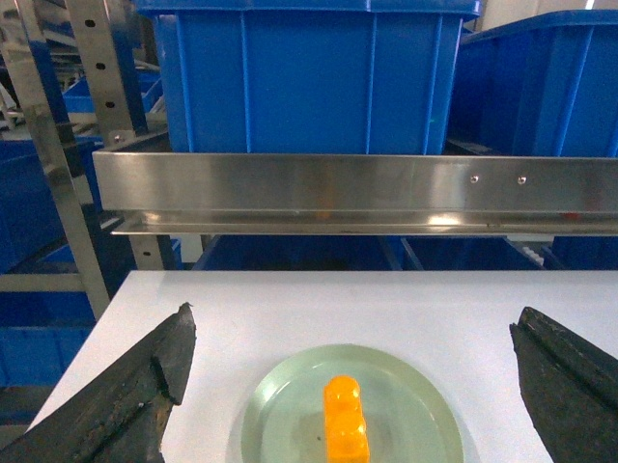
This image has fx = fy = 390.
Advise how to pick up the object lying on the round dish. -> Grip gently across its narrow middle.
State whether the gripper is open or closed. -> The gripper is open.
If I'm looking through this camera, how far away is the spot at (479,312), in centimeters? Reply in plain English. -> The depth is 47.9cm.
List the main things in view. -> Orange object, pale green plate, white table, blue bins, metal rack, black gripper fingers.
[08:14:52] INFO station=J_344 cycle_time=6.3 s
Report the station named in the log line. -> J_344
